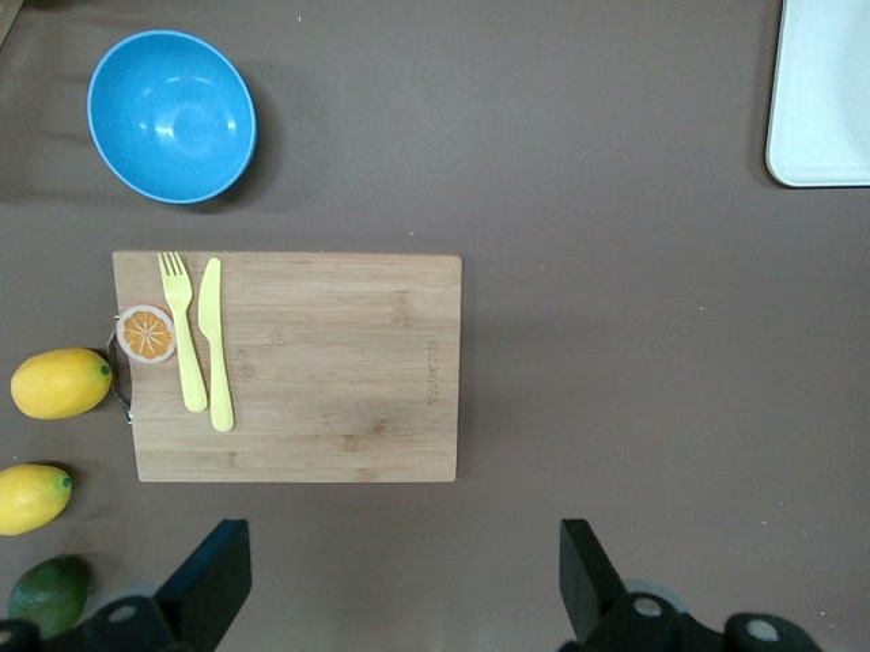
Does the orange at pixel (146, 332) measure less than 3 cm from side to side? No
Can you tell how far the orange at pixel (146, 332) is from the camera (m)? It's 0.500 m away.
